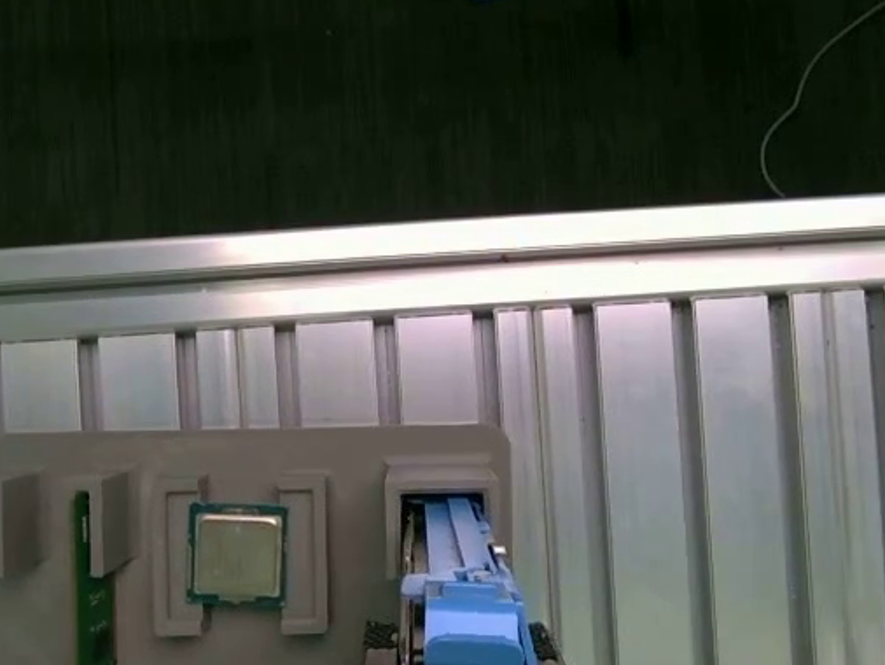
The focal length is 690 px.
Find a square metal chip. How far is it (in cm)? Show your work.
Position in the image: (236, 539)
Endpoints: (235, 605), (238, 505)
Size in pixels = √((238 - 235)² + (605 - 505)²) = 100 px
Real size ≈ 3.7 cm
Distance = focal length · real size / size in pixels = 690 · 3.7 / 100 = 25.5 cm
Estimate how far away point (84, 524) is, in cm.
24.7
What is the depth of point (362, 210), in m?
1.08
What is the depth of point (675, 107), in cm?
109.6
